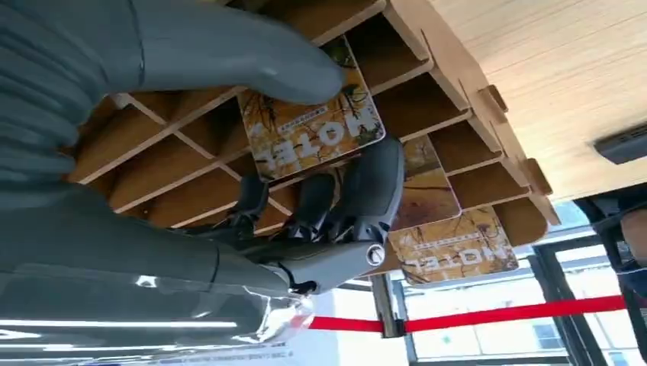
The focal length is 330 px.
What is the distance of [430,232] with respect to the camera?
0.202 meters

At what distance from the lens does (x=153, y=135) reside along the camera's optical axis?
0.511ft

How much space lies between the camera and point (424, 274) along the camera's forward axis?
0.199m

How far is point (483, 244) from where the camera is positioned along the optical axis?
0.193 m

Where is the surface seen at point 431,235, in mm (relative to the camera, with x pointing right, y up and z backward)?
(66, -31, -202)

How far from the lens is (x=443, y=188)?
6.39 inches

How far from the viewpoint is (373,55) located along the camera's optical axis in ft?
0.480

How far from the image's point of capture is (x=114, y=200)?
197mm

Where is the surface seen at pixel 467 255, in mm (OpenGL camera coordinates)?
(85, -41, -195)

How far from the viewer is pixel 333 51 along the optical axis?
5.70 inches

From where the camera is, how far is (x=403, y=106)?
0.551ft

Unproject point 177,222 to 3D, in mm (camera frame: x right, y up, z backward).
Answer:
(-87, -22, -196)

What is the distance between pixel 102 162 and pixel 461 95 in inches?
7.14
